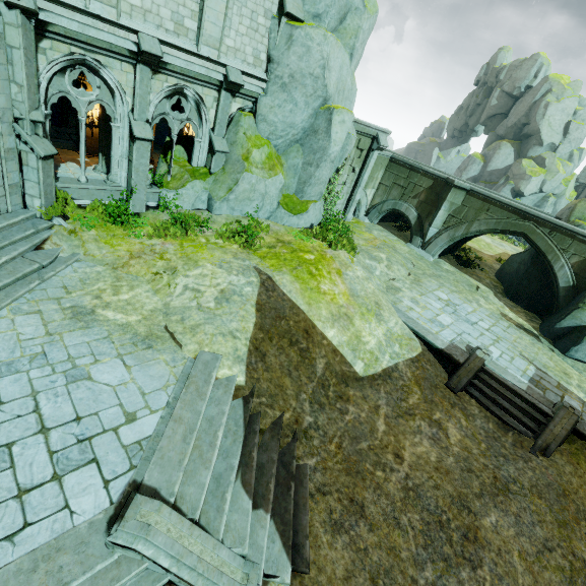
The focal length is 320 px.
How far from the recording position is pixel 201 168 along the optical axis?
13.9m

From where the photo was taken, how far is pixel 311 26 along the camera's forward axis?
12332mm

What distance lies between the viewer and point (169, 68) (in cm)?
1083

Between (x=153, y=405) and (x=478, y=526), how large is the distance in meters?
8.19

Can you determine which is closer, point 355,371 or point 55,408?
point 55,408

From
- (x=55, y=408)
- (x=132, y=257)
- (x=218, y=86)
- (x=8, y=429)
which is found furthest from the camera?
(x=218, y=86)

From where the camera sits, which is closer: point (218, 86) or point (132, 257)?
point (132, 257)

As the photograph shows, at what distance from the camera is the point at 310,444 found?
822cm

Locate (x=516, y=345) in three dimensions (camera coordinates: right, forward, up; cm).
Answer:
(1005, 1494, -237)

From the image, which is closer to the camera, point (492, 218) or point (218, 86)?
point (218, 86)

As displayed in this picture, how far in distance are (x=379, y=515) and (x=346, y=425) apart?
2.19m

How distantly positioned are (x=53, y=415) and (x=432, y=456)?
9.28m

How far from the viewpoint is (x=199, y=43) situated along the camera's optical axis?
35.7 feet

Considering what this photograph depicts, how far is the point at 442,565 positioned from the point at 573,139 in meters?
53.4

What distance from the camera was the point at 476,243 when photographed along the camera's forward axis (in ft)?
100

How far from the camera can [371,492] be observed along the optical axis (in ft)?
26.0

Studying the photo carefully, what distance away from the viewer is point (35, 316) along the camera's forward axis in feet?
25.3

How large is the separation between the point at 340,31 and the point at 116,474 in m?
17.3

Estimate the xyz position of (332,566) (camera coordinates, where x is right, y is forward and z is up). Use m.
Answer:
(0.76, 6.40, -5.29)

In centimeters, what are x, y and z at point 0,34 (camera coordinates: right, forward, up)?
(-725, 778, 642)

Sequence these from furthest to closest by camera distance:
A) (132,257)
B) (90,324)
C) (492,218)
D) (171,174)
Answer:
(492,218), (171,174), (132,257), (90,324)

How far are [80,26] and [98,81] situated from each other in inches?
59.0

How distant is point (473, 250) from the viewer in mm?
27678
